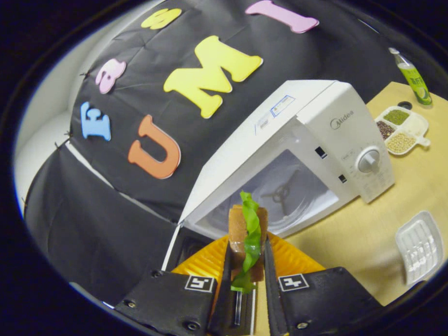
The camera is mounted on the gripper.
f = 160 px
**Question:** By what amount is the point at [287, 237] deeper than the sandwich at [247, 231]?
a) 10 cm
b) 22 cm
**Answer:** b)

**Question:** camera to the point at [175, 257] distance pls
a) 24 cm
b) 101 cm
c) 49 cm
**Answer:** a)

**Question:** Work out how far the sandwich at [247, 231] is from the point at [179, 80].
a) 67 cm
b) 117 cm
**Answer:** a)

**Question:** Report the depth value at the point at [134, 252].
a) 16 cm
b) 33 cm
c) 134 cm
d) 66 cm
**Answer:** d)

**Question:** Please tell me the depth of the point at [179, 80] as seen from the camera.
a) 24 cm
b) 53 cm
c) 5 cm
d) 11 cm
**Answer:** b)

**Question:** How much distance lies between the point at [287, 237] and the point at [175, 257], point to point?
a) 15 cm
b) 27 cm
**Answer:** b)

